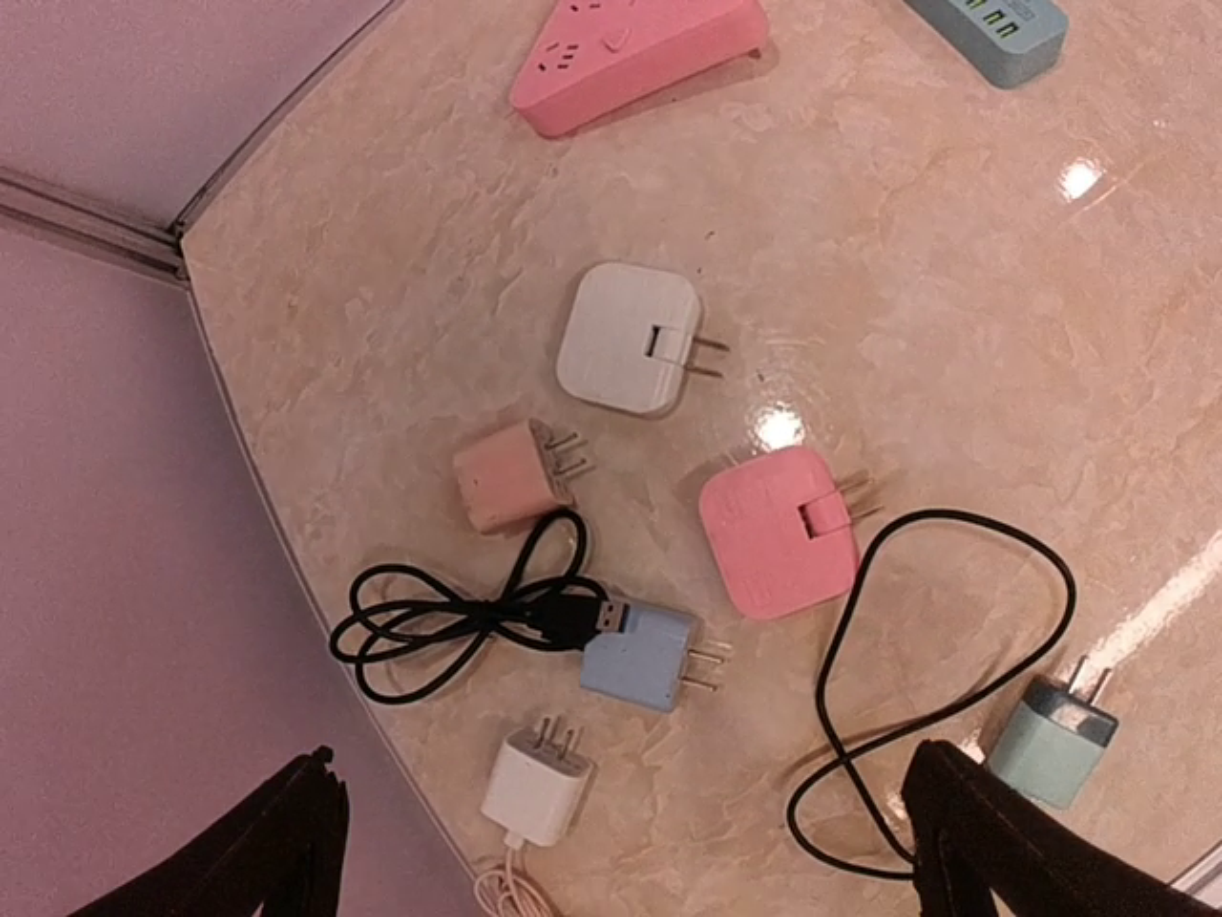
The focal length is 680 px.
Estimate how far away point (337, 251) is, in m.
0.381
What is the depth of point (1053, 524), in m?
0.245
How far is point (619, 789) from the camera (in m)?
0.297
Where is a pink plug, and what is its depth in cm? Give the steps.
Location: (778, 516)
Edge pixels: (769, 453), (822, 600)
Size in pixels = sqrt((822 - 769)^2 + (600 - 453)^2) = 156 px
Real size: about 6.4 cm
Distance = focal length * real size / size in pixels = 680 * 6.4 / 156 = 27.9 cm
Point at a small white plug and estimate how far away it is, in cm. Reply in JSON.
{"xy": [541, 778], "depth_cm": 28.4}
